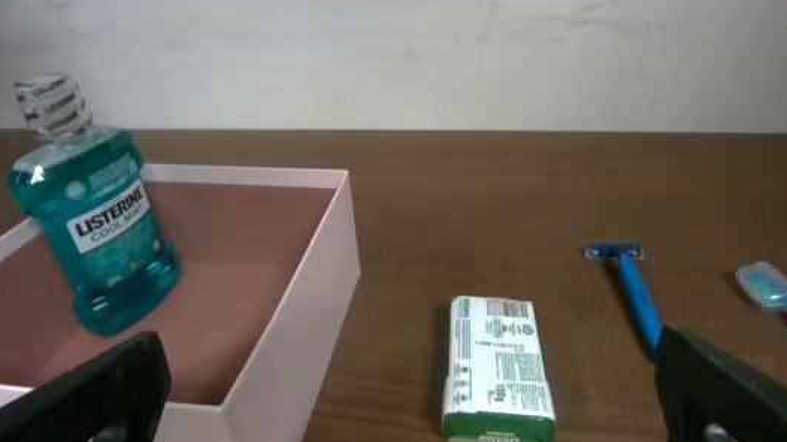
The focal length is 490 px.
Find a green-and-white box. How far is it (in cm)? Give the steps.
Location: (498, 399)
Edges: (448, 369), (544, 374)
Size in the image = √((544 − 448)² + (374 − 369)²) = 96 px
Actual size ≈ 5.1 cm
Depth = focal length × actual size / size in the image = 490 × 5.1 / 96 = 26.0 cm
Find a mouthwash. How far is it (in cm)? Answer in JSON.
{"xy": [76, 184], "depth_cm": 28.4}
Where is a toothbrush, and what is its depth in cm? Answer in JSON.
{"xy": [769, 288], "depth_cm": 32.6}
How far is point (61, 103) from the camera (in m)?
0.274
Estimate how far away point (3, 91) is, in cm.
68.8
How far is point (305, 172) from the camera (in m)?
0.347
